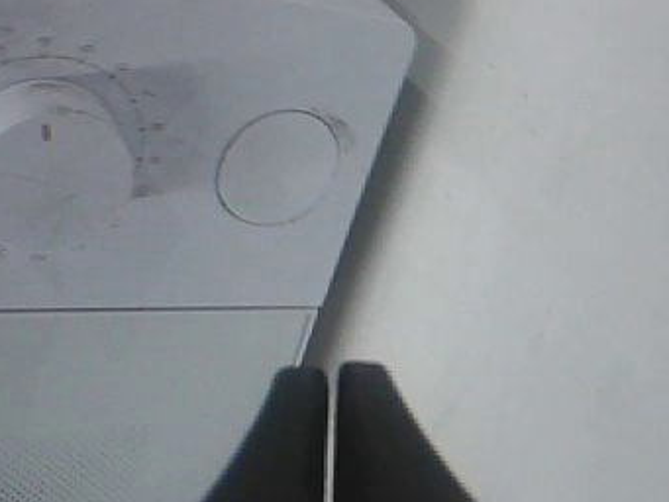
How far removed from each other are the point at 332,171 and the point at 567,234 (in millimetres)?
70

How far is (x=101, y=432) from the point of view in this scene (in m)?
0.285

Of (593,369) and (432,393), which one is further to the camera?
(432,393)

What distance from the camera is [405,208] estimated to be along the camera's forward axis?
28.7 centimetres

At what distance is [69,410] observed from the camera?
27.7cm

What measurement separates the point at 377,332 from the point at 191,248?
6.6cm

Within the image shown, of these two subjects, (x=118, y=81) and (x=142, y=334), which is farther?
(x=142, y=334)

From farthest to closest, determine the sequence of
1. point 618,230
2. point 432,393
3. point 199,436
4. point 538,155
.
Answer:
1. point 199,436
2. point 432,393
3. point 538,155
4. point 618,230

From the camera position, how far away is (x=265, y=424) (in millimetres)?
101

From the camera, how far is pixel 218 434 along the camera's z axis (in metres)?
0.305

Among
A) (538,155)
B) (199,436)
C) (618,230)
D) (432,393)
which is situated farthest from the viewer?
(199,436)

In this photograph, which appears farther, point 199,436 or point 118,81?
point 199,436

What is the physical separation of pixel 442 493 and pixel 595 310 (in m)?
0.137

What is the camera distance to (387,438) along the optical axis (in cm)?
9.9

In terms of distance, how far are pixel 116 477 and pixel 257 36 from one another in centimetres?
14.2

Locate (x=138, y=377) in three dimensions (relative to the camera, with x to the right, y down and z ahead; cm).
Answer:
(-5.5, 3.6, 28.0)

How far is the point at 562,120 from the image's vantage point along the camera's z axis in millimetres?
231

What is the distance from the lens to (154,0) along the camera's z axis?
222mm

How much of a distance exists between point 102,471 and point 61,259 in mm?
77

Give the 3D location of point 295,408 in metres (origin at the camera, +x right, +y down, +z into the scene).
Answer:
(-0.004, 0.017, 0.104)

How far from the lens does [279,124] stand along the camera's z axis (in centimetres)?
25.2

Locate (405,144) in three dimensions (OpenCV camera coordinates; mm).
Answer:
(21, -32, 288)
